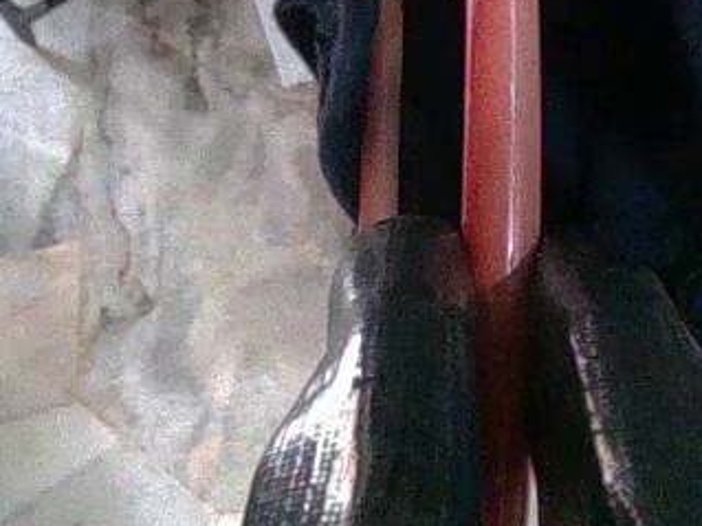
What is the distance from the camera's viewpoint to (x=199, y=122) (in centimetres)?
110.7

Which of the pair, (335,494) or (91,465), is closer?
(335,494)

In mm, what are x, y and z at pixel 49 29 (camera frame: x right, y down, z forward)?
(-410, -321, 1248)

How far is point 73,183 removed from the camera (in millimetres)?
1103

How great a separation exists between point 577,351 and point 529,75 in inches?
1.32

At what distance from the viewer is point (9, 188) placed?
1.123 m

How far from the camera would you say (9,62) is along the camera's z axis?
4.048 ft

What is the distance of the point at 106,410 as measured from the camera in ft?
3.114

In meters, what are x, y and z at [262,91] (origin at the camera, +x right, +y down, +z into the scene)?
(-0.107, -0.213, 1.110)

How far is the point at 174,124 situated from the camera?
3.653ft

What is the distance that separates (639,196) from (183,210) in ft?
3.142

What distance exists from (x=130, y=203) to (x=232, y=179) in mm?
123

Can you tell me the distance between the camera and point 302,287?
963 millimetres

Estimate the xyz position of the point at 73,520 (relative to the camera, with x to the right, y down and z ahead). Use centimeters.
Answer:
(-26.6, 24.7, 90.7)

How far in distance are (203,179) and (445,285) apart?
1.007 meters

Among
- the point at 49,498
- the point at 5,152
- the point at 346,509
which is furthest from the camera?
the point at 5,152

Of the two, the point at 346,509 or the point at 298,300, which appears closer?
the point at 346,509

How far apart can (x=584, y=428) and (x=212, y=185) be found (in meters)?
1.008

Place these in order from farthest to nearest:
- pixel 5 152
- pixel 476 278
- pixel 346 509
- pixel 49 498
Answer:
pixel 5 152 → pixel 49 498 → pixel 476 278 → pixel 346 509

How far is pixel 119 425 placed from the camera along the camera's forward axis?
0.938 m

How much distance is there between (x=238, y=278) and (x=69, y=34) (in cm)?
48.8

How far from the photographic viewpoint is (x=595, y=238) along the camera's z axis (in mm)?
85

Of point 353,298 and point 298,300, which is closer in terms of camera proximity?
point 353,298
